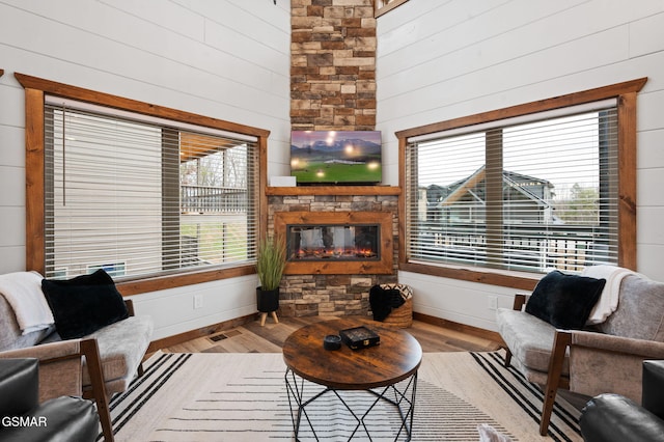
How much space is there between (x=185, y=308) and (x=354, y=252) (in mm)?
1946

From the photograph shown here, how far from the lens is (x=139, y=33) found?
108 inches

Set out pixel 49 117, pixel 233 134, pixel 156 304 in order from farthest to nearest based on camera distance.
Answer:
pixel 233 134, pixel 156 304, pixel 49 117

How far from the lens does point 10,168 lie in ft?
7.20

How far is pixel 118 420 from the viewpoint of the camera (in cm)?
184

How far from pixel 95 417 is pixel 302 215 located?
283 centimetres

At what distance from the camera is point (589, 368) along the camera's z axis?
1.68 metres

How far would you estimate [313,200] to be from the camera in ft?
12.2

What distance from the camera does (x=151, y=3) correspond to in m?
2.83

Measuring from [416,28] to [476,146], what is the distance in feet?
5.20

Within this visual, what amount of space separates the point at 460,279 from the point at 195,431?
272cm

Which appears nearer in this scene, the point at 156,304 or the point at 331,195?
the point at 156,304

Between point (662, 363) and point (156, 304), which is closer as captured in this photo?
point (662, 363)

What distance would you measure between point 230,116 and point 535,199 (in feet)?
10.6

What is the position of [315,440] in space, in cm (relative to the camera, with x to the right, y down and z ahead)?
(-9, 118, 167)

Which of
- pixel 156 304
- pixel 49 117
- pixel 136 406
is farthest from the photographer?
pixel 156 304

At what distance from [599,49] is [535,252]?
1.76m

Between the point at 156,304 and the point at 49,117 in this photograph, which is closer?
the point at 49,117

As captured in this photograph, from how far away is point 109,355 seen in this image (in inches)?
68.1

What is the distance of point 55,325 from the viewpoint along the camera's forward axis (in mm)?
1958

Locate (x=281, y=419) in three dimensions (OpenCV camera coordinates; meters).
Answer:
(-0.30, 1.19, 1.85)

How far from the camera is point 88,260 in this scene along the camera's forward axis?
2.59 metres

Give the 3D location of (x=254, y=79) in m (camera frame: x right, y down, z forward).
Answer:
(-0.90, -1.65, 3.60)
